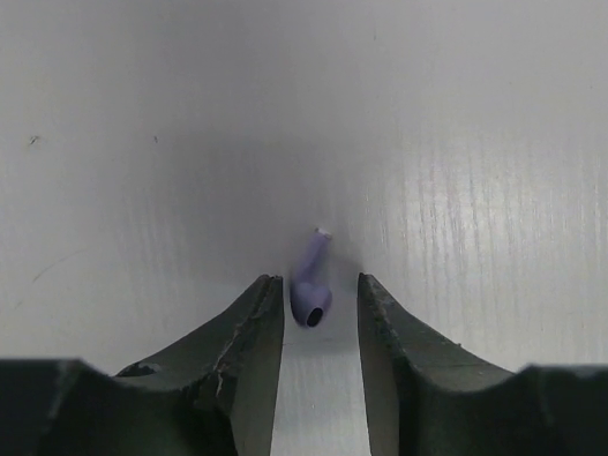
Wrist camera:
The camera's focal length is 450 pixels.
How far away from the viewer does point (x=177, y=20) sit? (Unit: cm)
13.9 cm

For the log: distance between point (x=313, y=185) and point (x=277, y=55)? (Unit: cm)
4.1 cm

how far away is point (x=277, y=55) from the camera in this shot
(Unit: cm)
14.0 cm

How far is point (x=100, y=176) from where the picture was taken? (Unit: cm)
14.9 cm

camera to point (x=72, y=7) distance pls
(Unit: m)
0.140 m

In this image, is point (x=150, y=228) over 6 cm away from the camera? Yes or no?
yes

